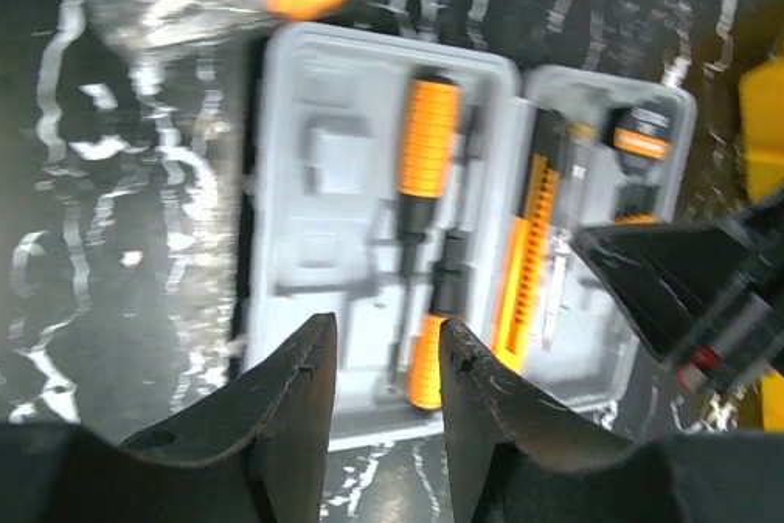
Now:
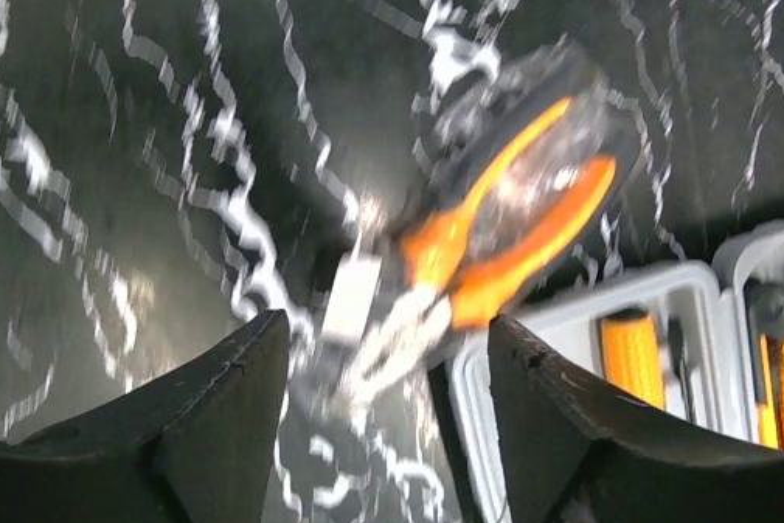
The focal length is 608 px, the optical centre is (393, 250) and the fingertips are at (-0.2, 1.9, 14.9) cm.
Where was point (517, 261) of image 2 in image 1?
out of view
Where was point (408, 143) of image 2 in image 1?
out of view
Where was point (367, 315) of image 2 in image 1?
out of view
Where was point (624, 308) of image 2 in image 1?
[440, 68]
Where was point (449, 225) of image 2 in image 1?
out of view
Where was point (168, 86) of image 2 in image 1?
out of view
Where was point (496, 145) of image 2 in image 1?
out of view
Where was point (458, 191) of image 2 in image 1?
out of view
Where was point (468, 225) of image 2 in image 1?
out of view
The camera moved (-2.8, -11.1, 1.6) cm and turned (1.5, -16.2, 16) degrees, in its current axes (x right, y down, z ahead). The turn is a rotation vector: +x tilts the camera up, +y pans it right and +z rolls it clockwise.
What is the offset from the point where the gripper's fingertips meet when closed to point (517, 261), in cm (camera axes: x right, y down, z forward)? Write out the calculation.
In image 1: out of view, so can't triangulate
Estimated depth: about 23.6 cm
Right of the camera = (x - centre x) * depth / focal length = (517 - 393) * 23.6 / 608 = 4.8 cm
Down from the camera = (y - centre y) * depth / focal length = (261 - 250) * 23.6 / 608 = 0.4 cm
From the fingertips = (right, down, depth) - fingertips = (4.8, 0.4, 23.6) - (-0.2, 1.9, 14.9) = (5.0, -1.5, 8.7) cm
If I closed now, would that point be between the fingertips? no
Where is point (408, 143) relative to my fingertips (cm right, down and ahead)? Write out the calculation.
In image 1: out of view, so can't triangulate
Estimated depth: about 23.5 cm
Right of the camera = (x - centre x) * depth / focal length = (408 - 393) * 23.5 / 608 = 0.6 cm
Down from the camera = (y - centre y) * depth / focal length = (143 - 250) * 23.5 / 608 = -4.1 cm
From the fingertips = (right, down, depth) - fingertips = (0.6, -4.1, 23.5) - (-0.2, 1.9, 14.9) = (0.8, -6.0, 8.6) cm
If I closed now, would that point be between the fingertips? no
